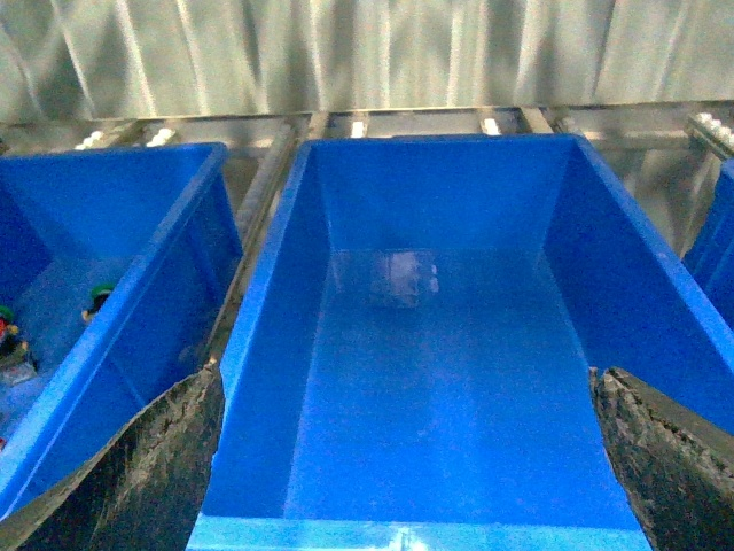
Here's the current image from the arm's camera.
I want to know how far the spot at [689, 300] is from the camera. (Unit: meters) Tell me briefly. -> The spot at [689, 300] is at a depth of 0.35 m.
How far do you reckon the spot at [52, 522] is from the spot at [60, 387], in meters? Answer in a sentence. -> Measured point to point, the spot at [52, 522] and the spot at [60, 387] are 0.29 m apart.
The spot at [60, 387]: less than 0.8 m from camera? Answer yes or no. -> yes
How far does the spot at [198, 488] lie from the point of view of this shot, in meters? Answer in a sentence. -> From the viewpoint of this photo, the spot at [198, 488] is 0.09 m away.
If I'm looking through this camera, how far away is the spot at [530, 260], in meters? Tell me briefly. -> The spot at [530, 260] sits 0.69 m from the camera.
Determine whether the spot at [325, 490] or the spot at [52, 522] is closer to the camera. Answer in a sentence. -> Depth-wise, of the spot at [325, 490] and the spot at [52, 522], the nearer is the spot at [52, 522].
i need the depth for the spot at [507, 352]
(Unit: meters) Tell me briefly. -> The spot at [507, 352] sits 0.54 m from the camera.
